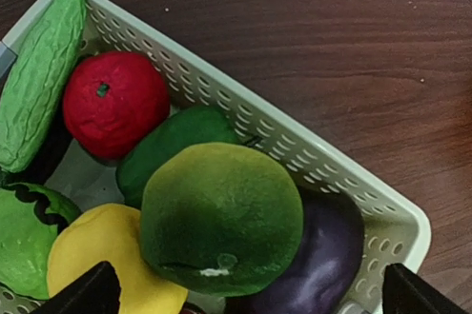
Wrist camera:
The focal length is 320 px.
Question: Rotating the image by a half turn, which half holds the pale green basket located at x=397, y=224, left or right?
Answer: left

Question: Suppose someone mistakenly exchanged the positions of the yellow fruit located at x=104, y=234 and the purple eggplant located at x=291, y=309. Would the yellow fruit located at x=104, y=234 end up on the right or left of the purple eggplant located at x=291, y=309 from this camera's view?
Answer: right

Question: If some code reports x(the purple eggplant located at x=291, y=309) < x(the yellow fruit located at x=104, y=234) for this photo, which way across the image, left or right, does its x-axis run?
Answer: left

